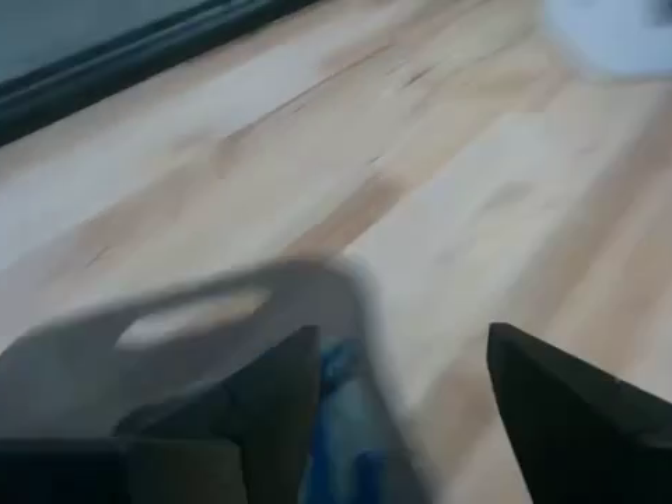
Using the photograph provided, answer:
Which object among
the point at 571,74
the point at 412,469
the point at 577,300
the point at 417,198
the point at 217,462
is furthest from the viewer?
the point at 571,74

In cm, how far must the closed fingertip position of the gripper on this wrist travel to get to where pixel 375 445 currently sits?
14.4

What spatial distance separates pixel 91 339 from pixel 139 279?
42 millimetres

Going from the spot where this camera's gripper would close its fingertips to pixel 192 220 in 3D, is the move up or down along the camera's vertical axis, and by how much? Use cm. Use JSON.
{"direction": "up", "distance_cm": 4.1}

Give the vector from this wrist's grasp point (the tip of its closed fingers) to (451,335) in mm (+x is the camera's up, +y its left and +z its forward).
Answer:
(-29, -51, 157)

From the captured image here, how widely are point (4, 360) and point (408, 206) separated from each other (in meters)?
0.254

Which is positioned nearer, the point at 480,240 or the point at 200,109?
the point at 480,240

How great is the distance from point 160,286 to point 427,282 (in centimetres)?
16.4

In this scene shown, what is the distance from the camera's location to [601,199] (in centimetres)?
33.2

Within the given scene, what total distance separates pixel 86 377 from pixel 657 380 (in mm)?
321

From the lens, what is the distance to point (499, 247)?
303 millimetres

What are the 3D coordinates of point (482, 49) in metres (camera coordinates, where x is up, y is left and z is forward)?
(0.200, -0.145, 0.438)

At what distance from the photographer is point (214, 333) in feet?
0.862

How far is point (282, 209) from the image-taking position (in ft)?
1.033

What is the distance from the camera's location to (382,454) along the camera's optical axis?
0.226 m

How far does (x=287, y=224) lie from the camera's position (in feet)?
1.011

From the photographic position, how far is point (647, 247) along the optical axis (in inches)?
12.09

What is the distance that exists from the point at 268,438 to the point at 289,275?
0.725 feet

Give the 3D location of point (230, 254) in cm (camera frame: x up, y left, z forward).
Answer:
(-0.1, 6.6, 29.3)

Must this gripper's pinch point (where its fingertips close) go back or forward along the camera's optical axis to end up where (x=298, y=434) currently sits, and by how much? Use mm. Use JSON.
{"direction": "back", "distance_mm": 25}

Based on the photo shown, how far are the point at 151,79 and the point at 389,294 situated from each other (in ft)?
0.887

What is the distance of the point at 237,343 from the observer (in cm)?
25.9

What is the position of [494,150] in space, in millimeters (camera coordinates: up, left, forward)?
(82, -129, 358)

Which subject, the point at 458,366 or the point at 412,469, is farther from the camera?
the point at 458,366

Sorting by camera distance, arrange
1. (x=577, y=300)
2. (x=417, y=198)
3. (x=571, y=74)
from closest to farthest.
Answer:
(x=577, y=300), (x=417, y=198), (x=571, y=74)

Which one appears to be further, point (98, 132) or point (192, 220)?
point (98, 132)

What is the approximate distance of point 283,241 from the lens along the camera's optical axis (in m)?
0.301
